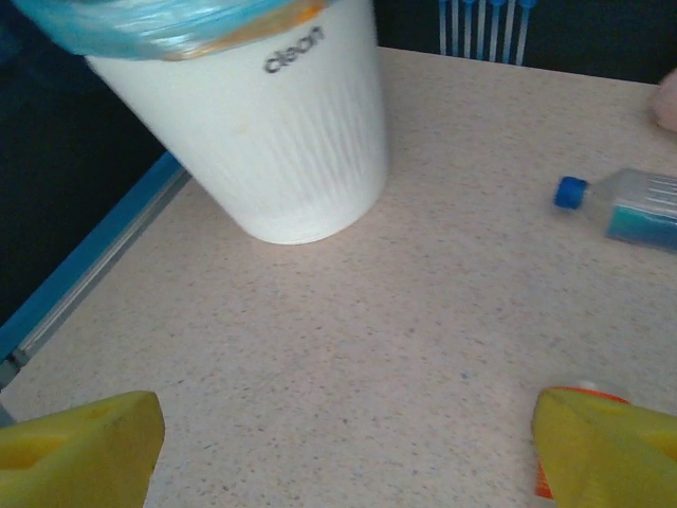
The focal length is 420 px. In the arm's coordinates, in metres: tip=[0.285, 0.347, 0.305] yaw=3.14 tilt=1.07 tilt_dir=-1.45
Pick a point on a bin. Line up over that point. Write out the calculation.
Bin: at (276, 139)
Going straight down, the gripper lands at: (431, 502)
Offset right in the image ≈ -0.083 m
Offset up in the image ≈ 0.253 m
Image right, in the arm's axes = (cos(yaw), sin(yaw)) = (cos(3.14), sin(3.14)) = (-1.000, 0.002)
Image up, in the arm's axes = (-sin(yaw), cos(yaw)) = (-0.002, -1.000)
Move = offset right * image right + offset up * image up = -0.083 * (-1.000, 0.002) + 0.253 * (-0.002, -1.000) = (0.082, -0.253) m
Target = tip + move = (0.285, 0.347) + (0.082, -0.253) = (0.367, 0.094) m
Distance to move = sqrt(0.082^2 + (-0.253)^2) = 0.266 m
Lined up to begin with (within 0.02 m)? 0.266 >= 0.02, so no
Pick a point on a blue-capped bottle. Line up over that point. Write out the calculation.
Blue-capped bottle: at (635, 206)
Going straight down, the gripper lands at: (431, 502)
Offset right in the image ≈ 0.210 m
Offset up in the image ≈ 0.216 m
Image right, in the arm's axes = (cos(yaw), sin(yaw)) = (cos(3.14), sin(3.14)) = (-1.000, 0.002)
Image up, in the arm's axes = (-sin(yaw), cos(yaw)) = (-0.002, -1.000)
Move = offset right * image right + offset up * image up = 0.210 * (-1.000, 0.002) + 0.216 * (-0.002, -1.000) = (-0.210, -0.216) m
Target = tip + move = (0.285, 0.347) + (-0.210, -0.216) = (0.075, 0.131) m
Distance to move = sqrt((-0.210)^2 + (-0.216)^2) = 0.301 m
Lined up to begin with (within 0.02 m)? 0.301 >= 0.02, so no
